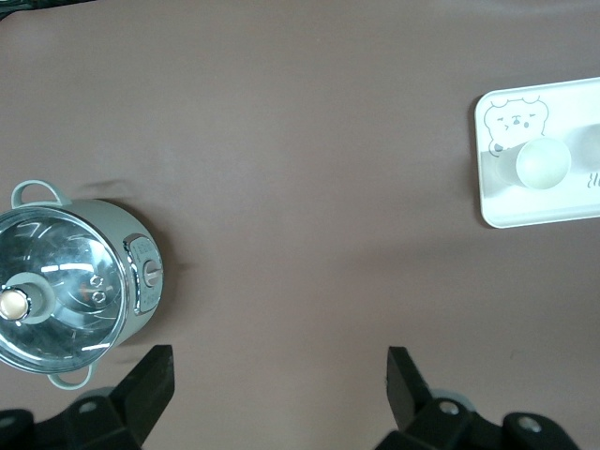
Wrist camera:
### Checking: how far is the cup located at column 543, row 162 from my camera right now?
0.527 metres

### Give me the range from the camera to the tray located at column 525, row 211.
0.600 metres

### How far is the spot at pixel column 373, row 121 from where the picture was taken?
0.596 metres

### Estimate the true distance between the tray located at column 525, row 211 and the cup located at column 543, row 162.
0.101 metres

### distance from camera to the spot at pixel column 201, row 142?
0.608 metres

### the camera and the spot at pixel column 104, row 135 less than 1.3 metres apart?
yes

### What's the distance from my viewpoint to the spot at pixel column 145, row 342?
0.653 metres

